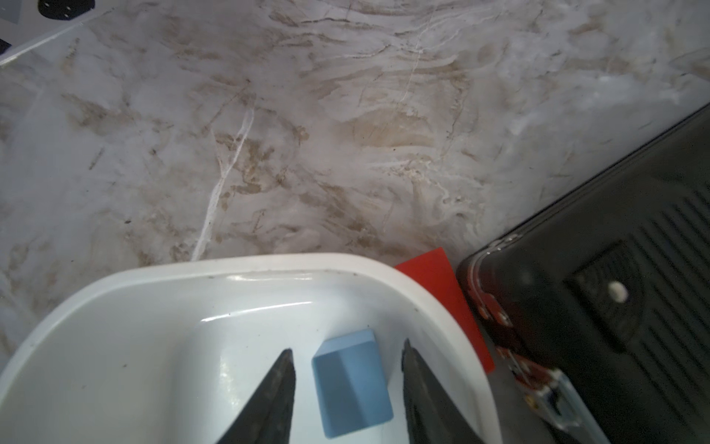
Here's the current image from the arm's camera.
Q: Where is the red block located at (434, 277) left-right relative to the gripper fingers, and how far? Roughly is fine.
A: Right 4 centimeters.
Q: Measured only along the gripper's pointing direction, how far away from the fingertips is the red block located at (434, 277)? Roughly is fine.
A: Approx. 4 centimeters.
